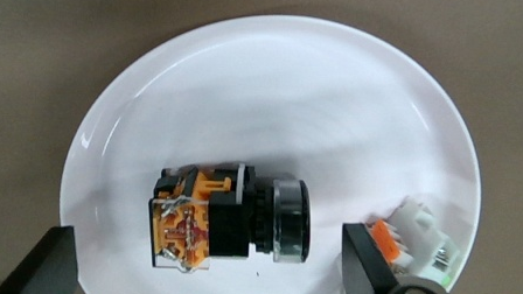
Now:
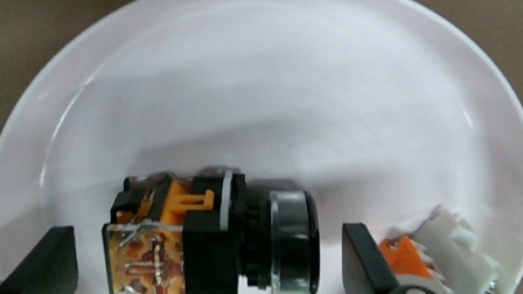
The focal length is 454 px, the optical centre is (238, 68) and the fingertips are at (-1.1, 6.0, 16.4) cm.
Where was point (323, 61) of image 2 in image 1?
[316, 82]
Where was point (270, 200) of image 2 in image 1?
[273, 186]
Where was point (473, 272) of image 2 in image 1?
[428, 242]
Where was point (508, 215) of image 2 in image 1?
[458, 203]
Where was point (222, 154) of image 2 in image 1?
[237, 150]
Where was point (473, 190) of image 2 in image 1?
[432, 184]
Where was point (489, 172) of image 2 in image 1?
[444, 170]
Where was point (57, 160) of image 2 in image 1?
[112, 154]
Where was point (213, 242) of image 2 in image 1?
[230, 213]
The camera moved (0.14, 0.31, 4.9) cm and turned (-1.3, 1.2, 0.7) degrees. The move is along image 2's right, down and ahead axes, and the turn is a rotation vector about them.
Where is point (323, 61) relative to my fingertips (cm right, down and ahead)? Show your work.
Match in image 1: (316, 82)
Lens distortion: small
Without the rotation = (316, 82) rotated by (1.3, -1.2, -0.7) degrees = (306, 71)
Shift in x = 306 - 323 = -17 px
Pixels from centre = 306 - 238 = 68 px
Depth = (focal length * move right - pixels from centre * move ahead) / shift = (454 * 0.14 - 68 * 4.9) / (-17) = (63.56 - 333.2) / (-17) = -269.64 / (-17) = 15.9 cm
Right of the camera = (x - centre x) * depth / focal length = (323 - 238) * 15.9 / 454 = 3.0 cm
Down from the camera = (y - centre y) * depth / focal length = (61 - 68) * 15.9 / 454 = -0.2 cm
Offset = (right, down, depth) - fingertips = (3.0, -0.2, 15.9) - (-1.1, 6.0, 16.4) = (4.1, -6.2, -0.5) cm
Would closing now pinch that exact spot? no
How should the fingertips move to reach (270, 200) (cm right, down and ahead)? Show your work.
Match in image 1: (273, 186)
Lens distortion: small
Without the rotation = (273, 186) rotated by (1.3, -1.2, -0.7) degrees = (265, 175)
Shift in y = 175 - 200 = -25 px
Pixels from centre = 175 - 68 = 107 px
Depth = (focal length * move down - pixels from centre * move ahead) / shift = (454 * 0.31 - 107 * 4.9) / (-25) = (140.74 - 524.3) / (-25) = -383.56 / (-25) = 15.3 cm
Right of the camera = (x - centre x) * depth / focal length = (270 - 238) * 15.3 / 454 = 1.1 cm
Down from the camera = (y - centre y) * depth / focal length = (200 - 68) * 15.3 / 454 = 4.4 cm
Offset = (right, down, depth) - fingertips = (1.1, 4.4, 15.3) - (-1.1, 6.0, 16.4) = (2.2, -1.6, -1.1) cm
Would closing now pinch that exact spot? maybe
